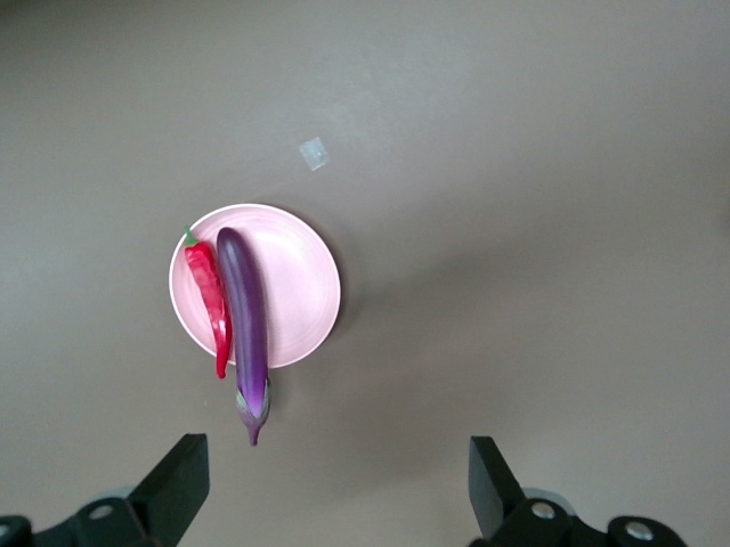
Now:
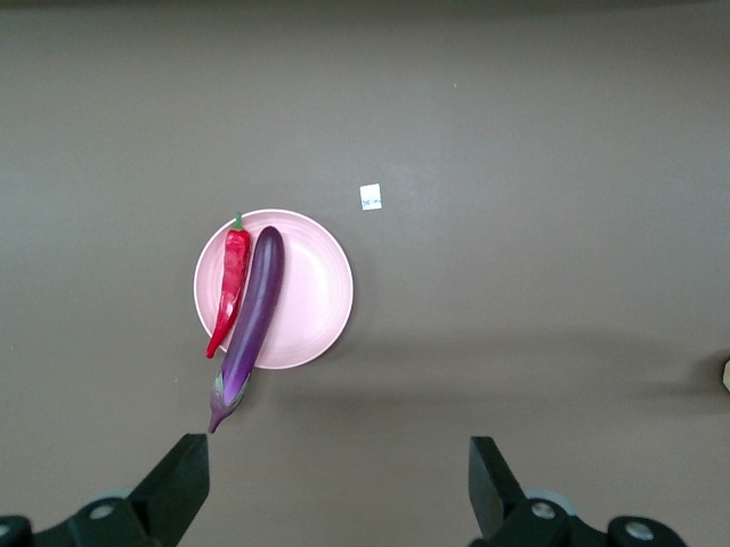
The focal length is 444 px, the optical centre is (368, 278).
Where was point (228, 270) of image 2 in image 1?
[203, 287]
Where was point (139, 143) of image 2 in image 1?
[56, 191]
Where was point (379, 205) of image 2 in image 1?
[327, 159]
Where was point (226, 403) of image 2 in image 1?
[256, 416]
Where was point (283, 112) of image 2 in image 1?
[184, 97]
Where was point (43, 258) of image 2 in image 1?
[28, 338]
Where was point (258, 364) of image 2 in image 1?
[272, 365]
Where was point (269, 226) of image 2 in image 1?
[223, 227]
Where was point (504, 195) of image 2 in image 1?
[458, 93]
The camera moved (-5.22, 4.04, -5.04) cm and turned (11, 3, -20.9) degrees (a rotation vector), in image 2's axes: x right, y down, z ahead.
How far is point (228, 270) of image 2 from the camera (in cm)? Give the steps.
Same point in image 1: (203, 287)
Lens distortion: small
Corrected for the turn = (203, 287) rotated by (-11, -3, 20.9) degrees = (167, 306)
Shift in x = 167 - 228 = -61 px
Pixels from centre = 167 - 368 = -201 px
Depth = (focal length · move right - pixels from centre · move ahead) / shift = (444 · (-5.22) - (-201) · (-5.04)) / (-61) = (-2317.68 - 1013.04) / (-61) = -3330.72 / (-61) = 54.6 cm
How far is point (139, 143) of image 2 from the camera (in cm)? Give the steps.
Same point in image 1: (56, 191)
Lens distortion: small
Corrected for the turn = (56, 191) rotated by (-11, -3, 20.9) degrees = (72, 166)
Shift in x = 72 - 139 = -67 px
Pixels from centre = 72 - 368 = -296 px
Depth = (focal length · move right - pixels from centre · move ahead) / shift = (444 · (-5.22) - (-296) · (-5.04)) / (-67) = (-2317.68 - 1491.84) / (-67) = -3809.52 / (-67) = 56.9 cm
